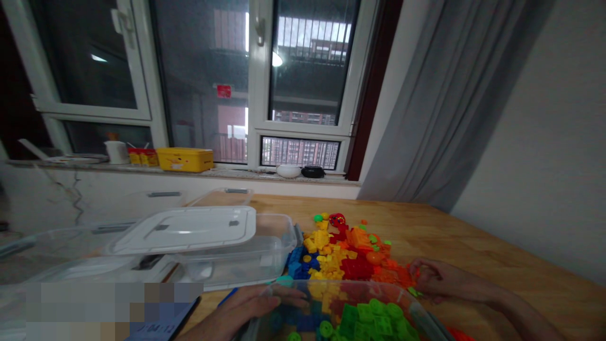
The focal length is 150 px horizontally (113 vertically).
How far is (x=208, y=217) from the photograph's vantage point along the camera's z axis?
384 mm

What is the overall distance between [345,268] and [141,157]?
3.848ft

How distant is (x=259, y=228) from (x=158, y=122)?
1002 mm

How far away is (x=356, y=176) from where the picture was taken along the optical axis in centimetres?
88.6

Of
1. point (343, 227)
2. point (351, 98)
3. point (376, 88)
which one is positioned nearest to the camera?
point (343, 227)

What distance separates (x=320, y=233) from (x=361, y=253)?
130 mm

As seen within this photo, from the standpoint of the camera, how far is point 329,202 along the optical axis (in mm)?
857

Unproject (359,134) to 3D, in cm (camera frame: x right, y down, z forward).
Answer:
(28.1, -26.5, 82.2)

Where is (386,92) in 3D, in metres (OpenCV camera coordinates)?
(0.388, -0.515, 0.743)

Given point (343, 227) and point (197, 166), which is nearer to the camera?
point (343, 227)

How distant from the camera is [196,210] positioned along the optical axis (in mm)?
417

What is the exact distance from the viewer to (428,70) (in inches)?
25.81

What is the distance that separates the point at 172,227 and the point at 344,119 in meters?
0.958

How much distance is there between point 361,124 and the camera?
807 mm

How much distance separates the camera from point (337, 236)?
1.695ft

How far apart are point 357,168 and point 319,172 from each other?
0.717 ft

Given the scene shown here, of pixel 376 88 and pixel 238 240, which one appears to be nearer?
pixel 238 240

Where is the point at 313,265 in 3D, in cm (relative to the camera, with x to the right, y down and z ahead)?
(1.5, 30.5, 37.0)

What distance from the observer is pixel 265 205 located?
748mm

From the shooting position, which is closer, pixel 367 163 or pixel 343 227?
pixel 343 227

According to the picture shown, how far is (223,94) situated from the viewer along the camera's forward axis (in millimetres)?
854

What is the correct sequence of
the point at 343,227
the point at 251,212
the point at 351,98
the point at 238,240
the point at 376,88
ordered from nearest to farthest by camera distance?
1. the point at 238,240
2. the point at 251,212
3. the point at 343,227
4. the point at 376,88
5. the point at 351,98

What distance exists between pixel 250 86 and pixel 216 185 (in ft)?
2.401
